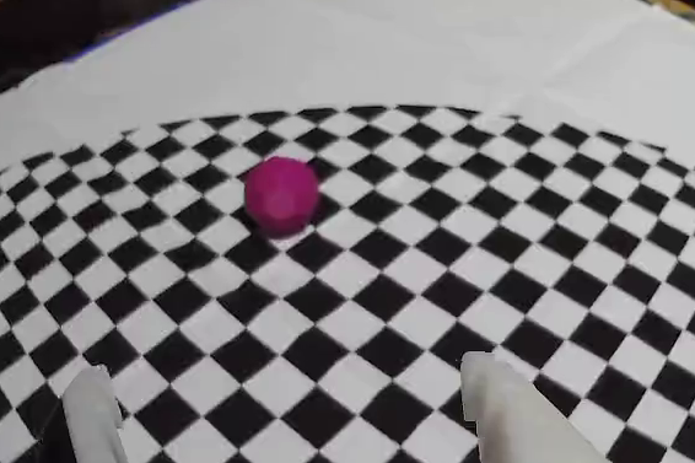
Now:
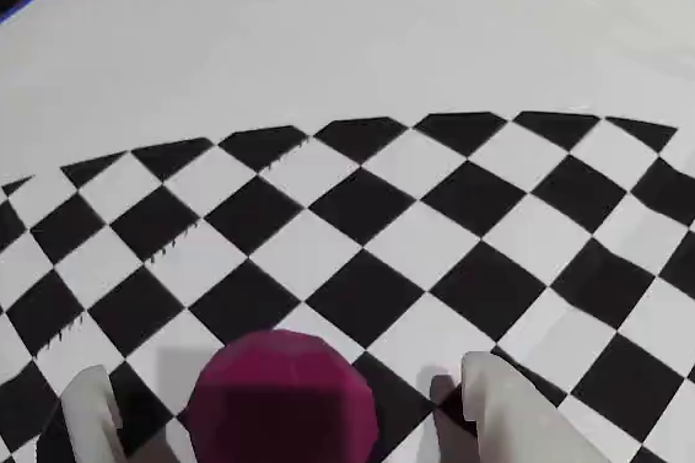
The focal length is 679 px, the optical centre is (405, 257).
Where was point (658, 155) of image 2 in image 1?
[469, 123]
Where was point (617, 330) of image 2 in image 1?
[431, 185]
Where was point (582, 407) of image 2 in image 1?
[411, 210]
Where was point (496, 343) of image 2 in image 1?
[374, 187]
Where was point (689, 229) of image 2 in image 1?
[478, 151]
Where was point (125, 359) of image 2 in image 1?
[202, 196]
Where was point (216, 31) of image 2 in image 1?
[240, 67]
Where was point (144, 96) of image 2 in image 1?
[202, 96]
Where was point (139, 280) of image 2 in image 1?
[208, 168]
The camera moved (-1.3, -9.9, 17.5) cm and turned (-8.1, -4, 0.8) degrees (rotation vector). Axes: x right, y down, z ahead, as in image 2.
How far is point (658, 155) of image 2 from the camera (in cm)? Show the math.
In image 1: (469, 123)
Lens distortion: too large to triangulate
Depth ~ 18.1 cm
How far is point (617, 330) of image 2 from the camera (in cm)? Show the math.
In image 1: (431, 185)
Lens distortion: too large to triangulate
Depth ~ 14.6 cm
